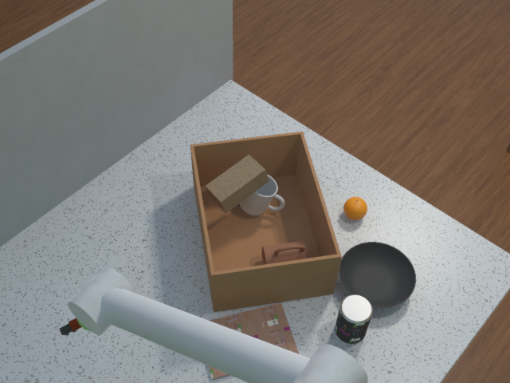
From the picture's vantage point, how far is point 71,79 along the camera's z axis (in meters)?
1.568

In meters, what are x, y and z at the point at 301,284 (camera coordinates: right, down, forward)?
(0.111, 0.221, 1.563)

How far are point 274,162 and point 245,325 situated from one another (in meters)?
0.474

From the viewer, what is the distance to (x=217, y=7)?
1855 mm

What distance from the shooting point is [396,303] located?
158.2cm

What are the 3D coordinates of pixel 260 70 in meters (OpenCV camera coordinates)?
(0.031, -0.621, 3.374)

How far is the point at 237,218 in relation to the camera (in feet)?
5.794

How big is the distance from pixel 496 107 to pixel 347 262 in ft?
6.372

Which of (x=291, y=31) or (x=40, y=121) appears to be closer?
(x=40, y=121)

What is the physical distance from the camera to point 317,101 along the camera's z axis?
323.8 centimetres

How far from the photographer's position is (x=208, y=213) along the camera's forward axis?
5.820ft

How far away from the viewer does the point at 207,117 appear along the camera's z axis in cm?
200.6

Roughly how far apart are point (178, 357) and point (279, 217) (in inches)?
18.46

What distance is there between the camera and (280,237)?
5.675ft

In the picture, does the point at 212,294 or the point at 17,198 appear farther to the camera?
the point at 17,198

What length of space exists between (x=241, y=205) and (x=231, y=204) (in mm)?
103

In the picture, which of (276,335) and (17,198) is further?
(17,198)
